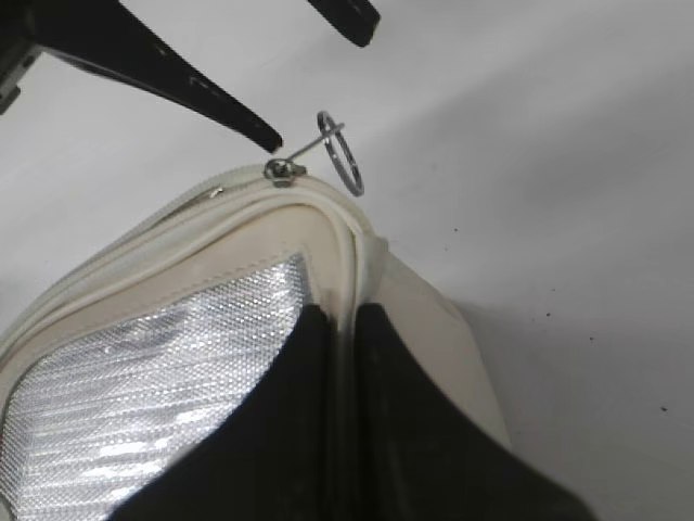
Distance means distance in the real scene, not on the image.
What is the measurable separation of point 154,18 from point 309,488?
0.440 metres

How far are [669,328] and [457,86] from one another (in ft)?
0.519

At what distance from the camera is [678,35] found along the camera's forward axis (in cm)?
25.2

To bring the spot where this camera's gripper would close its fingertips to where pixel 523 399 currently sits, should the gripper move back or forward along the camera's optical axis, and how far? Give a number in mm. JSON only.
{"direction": "forward", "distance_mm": 92}

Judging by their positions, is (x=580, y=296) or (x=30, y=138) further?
(x=30, y=138)

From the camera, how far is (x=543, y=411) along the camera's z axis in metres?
0.208

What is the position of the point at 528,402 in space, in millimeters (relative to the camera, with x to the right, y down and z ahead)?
(71, 64, 211)

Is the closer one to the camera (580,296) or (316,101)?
(580,296)

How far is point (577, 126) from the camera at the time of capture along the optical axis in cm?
25.4

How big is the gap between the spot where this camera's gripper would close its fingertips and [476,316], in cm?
12.6

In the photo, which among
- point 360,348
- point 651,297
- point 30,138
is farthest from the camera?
point 30,138

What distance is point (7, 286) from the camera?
347mm

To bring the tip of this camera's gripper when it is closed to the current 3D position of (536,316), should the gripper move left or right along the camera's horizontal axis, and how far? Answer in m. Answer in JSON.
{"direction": "right", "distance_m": 0.080}

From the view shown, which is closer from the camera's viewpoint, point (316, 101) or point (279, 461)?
point (279, 461)

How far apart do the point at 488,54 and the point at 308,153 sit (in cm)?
11.3

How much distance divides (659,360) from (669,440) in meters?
0.028

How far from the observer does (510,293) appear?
9.14 inches

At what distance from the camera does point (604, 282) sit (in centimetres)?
22.0

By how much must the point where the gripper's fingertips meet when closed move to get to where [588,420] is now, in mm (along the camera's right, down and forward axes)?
(91, 42, 80)

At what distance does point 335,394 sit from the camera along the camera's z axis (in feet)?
0.313

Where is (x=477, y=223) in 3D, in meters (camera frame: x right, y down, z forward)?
(0.061, -0.008, 0.252)

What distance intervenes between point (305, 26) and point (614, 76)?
0.639 feet

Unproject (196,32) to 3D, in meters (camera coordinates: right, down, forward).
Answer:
(-0.112, -0.154, 0.395)

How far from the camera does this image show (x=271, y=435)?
72 mm

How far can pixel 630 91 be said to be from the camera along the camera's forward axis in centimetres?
25.2

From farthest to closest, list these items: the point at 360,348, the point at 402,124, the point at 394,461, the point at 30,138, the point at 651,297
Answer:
the point at 30,138, the point at 402,124, the point at 651,297, the point at 360,348, the point at 394,461

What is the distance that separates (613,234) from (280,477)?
20.6cm
